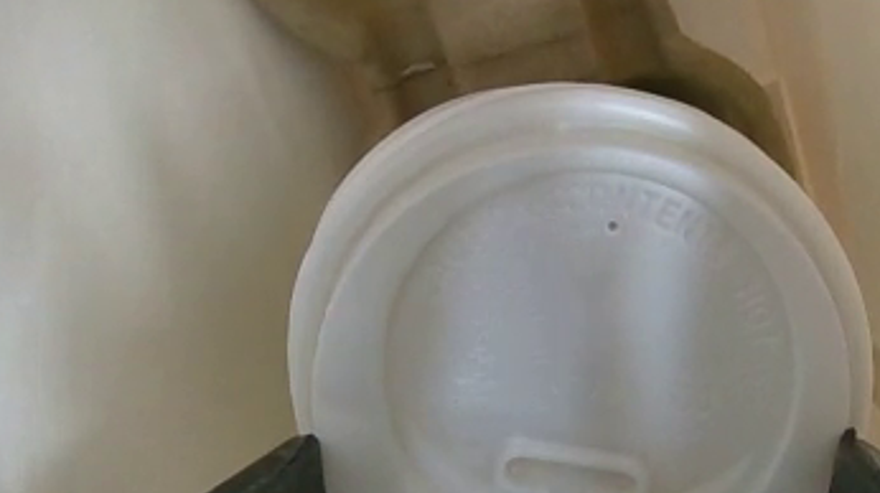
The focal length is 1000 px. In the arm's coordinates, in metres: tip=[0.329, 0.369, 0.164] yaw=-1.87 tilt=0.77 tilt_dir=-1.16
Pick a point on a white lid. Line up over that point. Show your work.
White lid: at (578, 341)
Where the gripper would land: (580, 458)
Gap right in the picture: about -0.002 m
Gap up in the picture: about 0.019 m
Picture right, in the arm's axes = (cos(yaw), sin(yaw)) = (cos(-1.87), sin(-1.87)) = (-0.295, -0.956)
Picture up, in the arm's axes = (-sin(yaw), cos(yaw)) = (0.956, -0.295)
Move = gap right * picture right + gap up * picture up = -0.002 * (-0.295, -0.956) + 0.019 * (0.956, -0.295) = (0.019, -0.004) m
Goal = tip + move = (0.329, 0.369) + (0.019, -0.004) = (0.348, 0.365) m
Distance to move = sqrt(0.019^2 + (-0.004)^2) = 0.019 m
Lined up before moving (within 0.02 m)? 0.019 < 0.02, so yes
